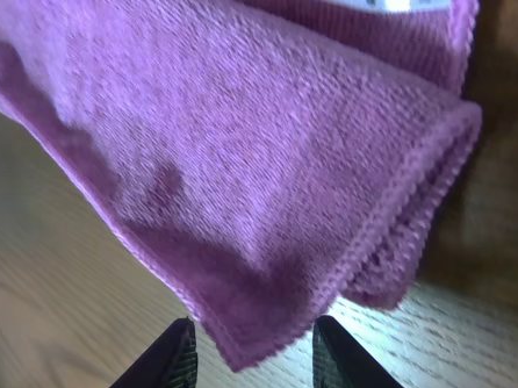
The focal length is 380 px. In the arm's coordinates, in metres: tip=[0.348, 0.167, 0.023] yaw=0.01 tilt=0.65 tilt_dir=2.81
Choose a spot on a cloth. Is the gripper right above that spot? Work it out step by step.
Cloth: pixel (259, 139)
Where the gripper would land: (257, 339)
Gap right in the image ≈ -0.009 m
Gap up in the image ≈ 0.050 m
Image right, in the arm's axes = (cos(yaw), sin(yaw)) = (cos(0.01), sin(0.01)) = (1.000, 0.010)
Image up, in the arm's axes = (-sin(yaw), cos(yaw)) = (-0.010, 1.000)
Move = gap right × image right + gap up × image up = -0.009 × (1.000, 0.010) + 0.050 × (-0.010, 1.000) = (-0.009, 0.050) m
Target = tip + move = (0.348, 0.167) + (-0.009, 0.050) = (0.339, 0.217) m
Distance to move = √((-0.009)² + 0.050²) = 0.051 m
Lined up (within 0.02 m)? 0.051 ≥ 0.02, so no
